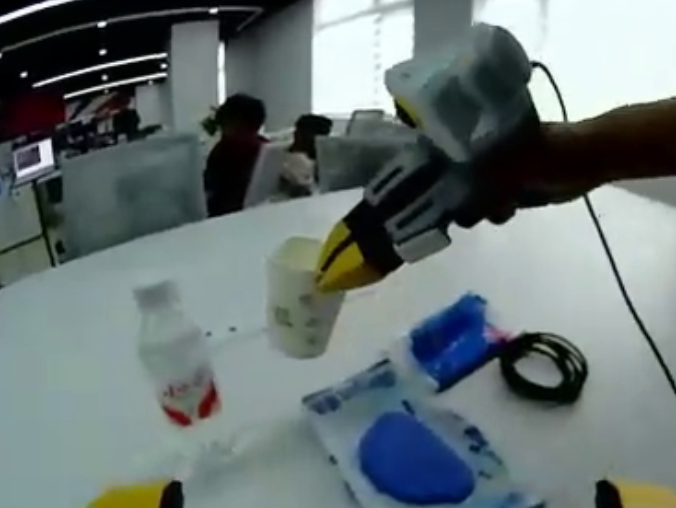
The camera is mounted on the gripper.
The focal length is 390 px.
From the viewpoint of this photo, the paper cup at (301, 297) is 0.295 m away.
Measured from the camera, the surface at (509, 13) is 2.291 m away.
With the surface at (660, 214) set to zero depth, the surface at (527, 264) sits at -0.347 m.
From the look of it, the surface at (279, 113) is 5.520 m from the camera.
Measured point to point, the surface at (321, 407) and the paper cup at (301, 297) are 0.122 m apart.
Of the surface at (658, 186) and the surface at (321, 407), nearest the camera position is the surface at (321, 407).
